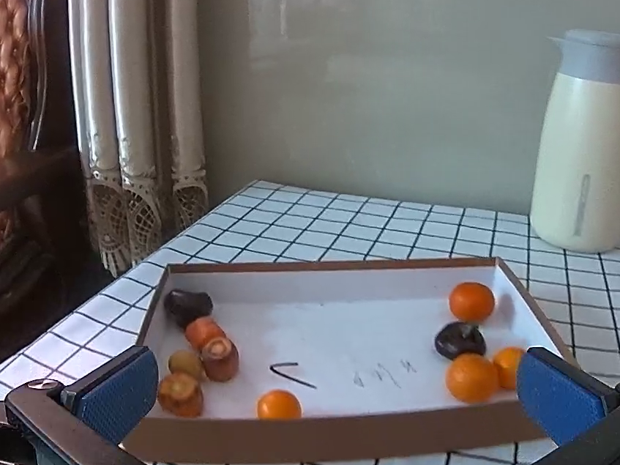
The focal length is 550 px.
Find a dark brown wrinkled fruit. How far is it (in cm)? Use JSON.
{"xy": [455, 340], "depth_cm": 44.6}
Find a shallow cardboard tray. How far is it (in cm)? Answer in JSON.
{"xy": [353, 329], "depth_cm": 49.4}
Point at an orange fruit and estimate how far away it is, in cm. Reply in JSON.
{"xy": [471, 376], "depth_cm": 38.8}
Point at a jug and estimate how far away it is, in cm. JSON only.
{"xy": [585, 171], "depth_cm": 60.8}
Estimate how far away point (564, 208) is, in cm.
63.6
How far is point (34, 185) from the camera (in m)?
0.77
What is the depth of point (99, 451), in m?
0.07
